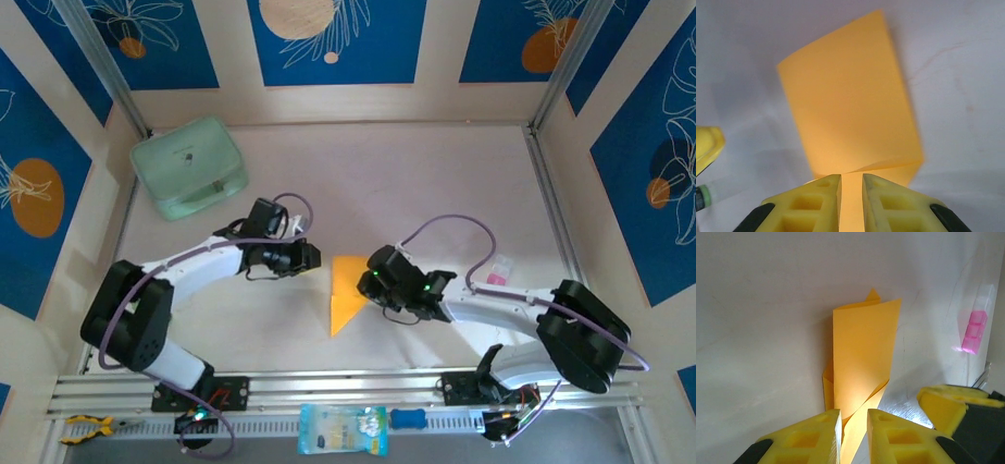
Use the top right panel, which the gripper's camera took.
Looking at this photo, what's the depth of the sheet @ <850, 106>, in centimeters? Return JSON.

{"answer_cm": 14.3}

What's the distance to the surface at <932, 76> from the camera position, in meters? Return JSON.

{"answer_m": 0.111}

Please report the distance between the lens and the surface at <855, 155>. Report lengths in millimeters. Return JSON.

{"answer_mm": 148}

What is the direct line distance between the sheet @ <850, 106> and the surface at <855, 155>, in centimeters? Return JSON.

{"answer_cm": 3.8}

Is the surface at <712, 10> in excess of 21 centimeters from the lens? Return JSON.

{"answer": true}

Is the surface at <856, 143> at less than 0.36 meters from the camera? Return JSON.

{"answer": true}

